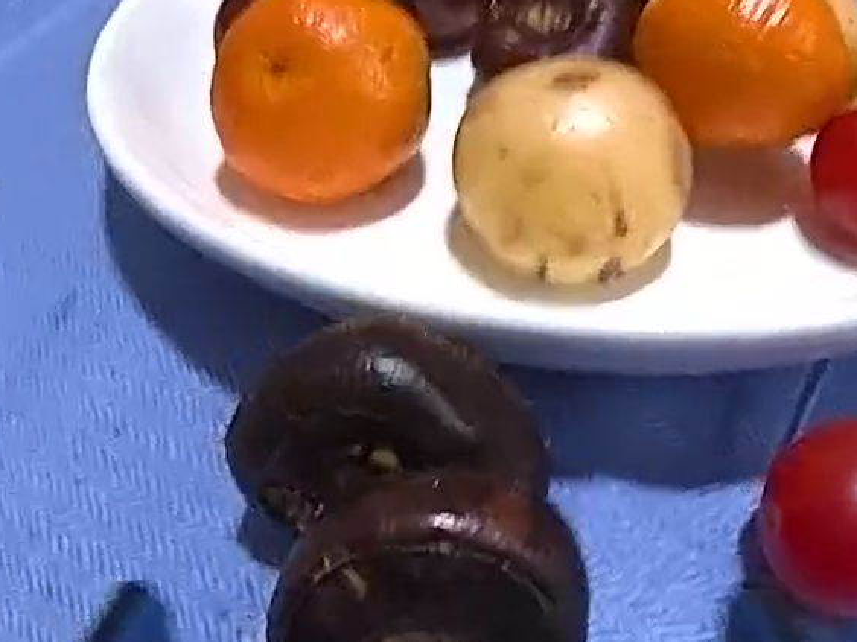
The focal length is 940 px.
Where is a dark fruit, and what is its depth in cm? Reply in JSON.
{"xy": [431, 615], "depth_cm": 11.3}
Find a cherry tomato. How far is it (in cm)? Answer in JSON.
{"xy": [854, 511], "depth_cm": 12.4}
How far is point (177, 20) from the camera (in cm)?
24.3
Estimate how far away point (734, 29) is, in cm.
16.8
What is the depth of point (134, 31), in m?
0.225
